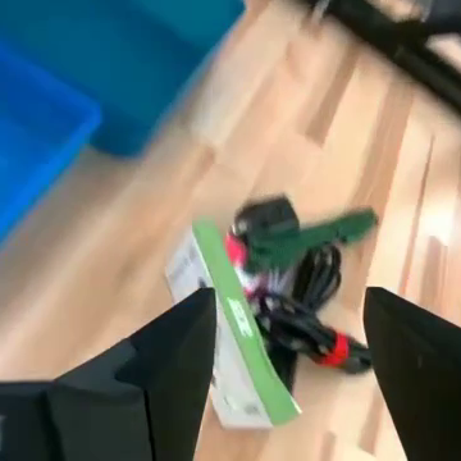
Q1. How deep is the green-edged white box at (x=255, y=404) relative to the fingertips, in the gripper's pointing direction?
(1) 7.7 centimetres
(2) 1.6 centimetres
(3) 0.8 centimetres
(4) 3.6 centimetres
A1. 1

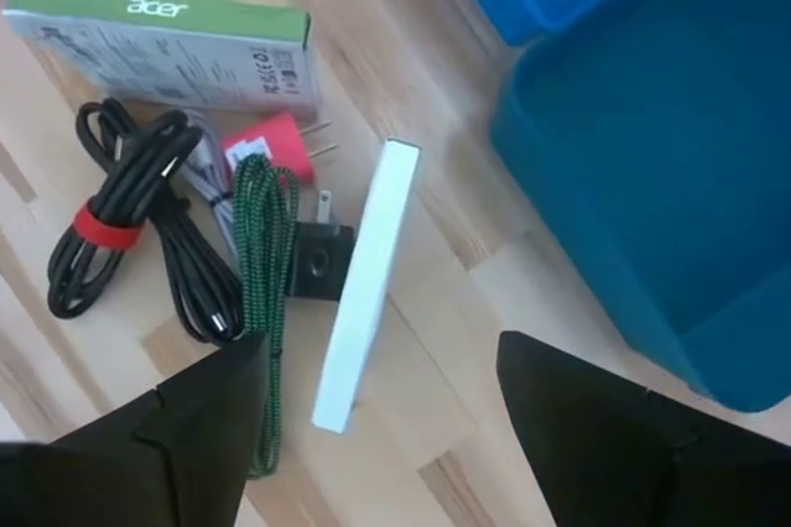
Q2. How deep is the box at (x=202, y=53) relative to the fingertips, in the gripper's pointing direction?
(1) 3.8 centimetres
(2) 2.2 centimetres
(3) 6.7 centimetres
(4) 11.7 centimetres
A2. 4

